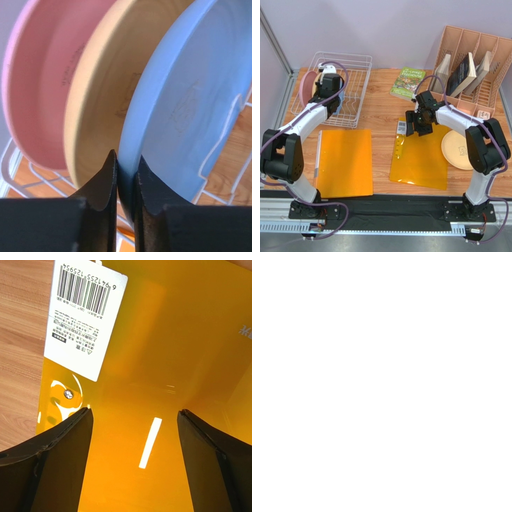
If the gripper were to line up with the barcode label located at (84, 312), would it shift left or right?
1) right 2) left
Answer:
2
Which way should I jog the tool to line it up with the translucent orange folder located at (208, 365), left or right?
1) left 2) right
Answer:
2
